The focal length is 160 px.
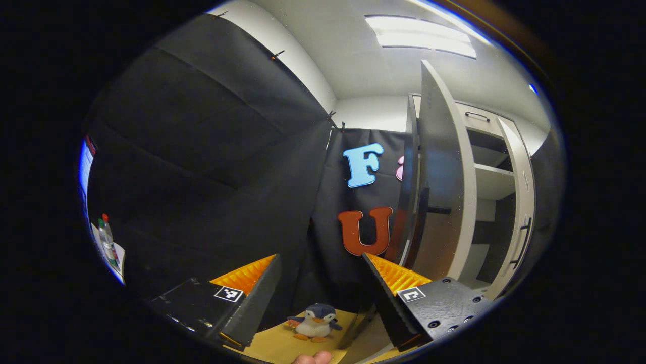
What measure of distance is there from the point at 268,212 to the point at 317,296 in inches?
28.20

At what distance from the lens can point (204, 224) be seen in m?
0.46

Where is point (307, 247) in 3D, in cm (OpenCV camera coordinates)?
(-9.4, 44.7, 93.0)

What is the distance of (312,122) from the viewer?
0.97 meters

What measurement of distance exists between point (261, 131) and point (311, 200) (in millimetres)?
545

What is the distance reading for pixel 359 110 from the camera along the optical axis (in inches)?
77.89

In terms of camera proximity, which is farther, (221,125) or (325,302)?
(325,302)

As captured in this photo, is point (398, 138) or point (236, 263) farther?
point (398, 138)

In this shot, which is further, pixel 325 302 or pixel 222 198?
pixel 325 302

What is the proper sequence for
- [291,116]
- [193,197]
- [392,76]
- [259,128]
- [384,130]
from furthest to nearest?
[392,76]
[384,130]
[291,116]
[259,128]
[193,197]

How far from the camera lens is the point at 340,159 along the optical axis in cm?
112.0

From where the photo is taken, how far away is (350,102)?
6.846 feet

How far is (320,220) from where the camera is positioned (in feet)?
3.15

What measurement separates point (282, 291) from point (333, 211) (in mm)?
642

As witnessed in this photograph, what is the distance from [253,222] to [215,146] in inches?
15.09

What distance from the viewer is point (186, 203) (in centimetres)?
40.2

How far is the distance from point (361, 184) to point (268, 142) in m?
0.63

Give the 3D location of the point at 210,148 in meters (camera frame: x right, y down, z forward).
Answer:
(-0.398, -0.143, 0.461)

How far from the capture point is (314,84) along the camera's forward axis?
1610mm

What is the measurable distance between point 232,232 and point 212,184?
0.756 ft

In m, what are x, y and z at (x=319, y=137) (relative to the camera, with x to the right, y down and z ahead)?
(-0.017, -0.366, 1.074)

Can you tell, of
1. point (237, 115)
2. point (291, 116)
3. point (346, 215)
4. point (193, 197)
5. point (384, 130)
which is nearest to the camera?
point (193, 197)

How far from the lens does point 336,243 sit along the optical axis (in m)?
0.91
